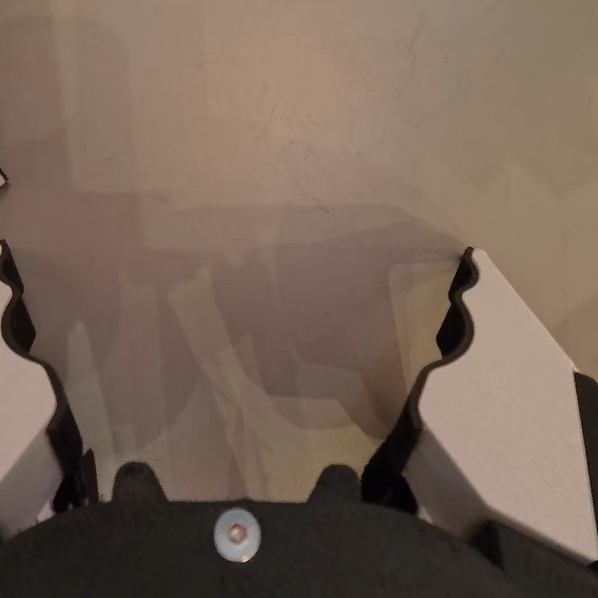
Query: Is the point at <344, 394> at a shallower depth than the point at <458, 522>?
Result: No
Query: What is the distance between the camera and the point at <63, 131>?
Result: 12.8cm
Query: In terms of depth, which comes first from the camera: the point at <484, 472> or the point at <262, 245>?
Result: The point at <484, 472>
